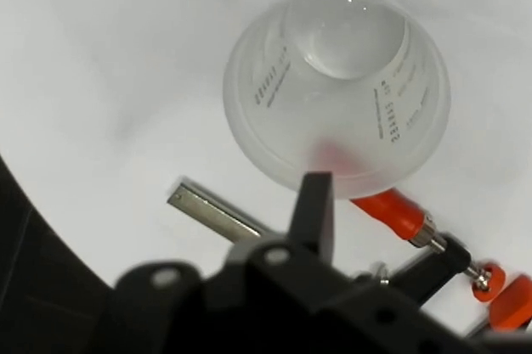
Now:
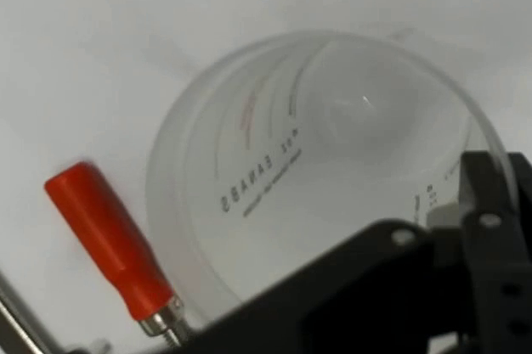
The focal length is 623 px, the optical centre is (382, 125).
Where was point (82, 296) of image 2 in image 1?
[355, 239]
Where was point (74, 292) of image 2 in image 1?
[348, 238]
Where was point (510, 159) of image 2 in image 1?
on the gripper
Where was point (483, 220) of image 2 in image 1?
on the gripper
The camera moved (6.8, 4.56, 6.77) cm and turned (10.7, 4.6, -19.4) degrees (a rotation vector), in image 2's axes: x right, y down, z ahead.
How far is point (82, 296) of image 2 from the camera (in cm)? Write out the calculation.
Match in image 1: (355, 239)
Lens distortion: small
Without the rotation = (355, 239) rotated by (-10.7, -4.6, 19.4) degrees = (244, 339)
Disparity in x = 244 − 82 = 162 px
Pixels from centre = 244 − 382 = -138 px
Depth = (focal length × move right − pixels from centre × move ahead) / disparity = (623 × 6.8 − (-138) × 6.77) / 162 = (4236.4 − (-934.26)) / 162 = 5170.66 / 162 = 31.9 cm
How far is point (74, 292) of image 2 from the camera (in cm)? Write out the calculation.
Match in image 1: (348, 238)
Lens distortion: small
Without the rotation = (348, 238) rotated by (-10.7, -4.6, 19.4) degrees = (237, 335)
Disparity in x = 237 − 74 = 163 px
Pixels from centre = 237 − 382 = -145 px
Depth = (focal length × move right − pixels from centre × move ahead) / disparity = (623 × 6.8 − (-145) × 6.77) / 163 = (4236.4 − (-981.65)) / 163 = 5218.05 / 163 = 32.0 cm
